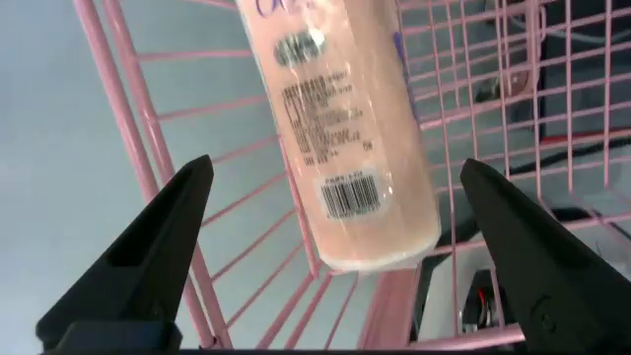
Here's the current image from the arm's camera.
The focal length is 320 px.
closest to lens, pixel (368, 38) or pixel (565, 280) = Pixel (565, 280)
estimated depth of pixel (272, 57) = 6.6 inches
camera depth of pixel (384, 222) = 7.2 inches
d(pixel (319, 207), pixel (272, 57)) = 3.4 inches
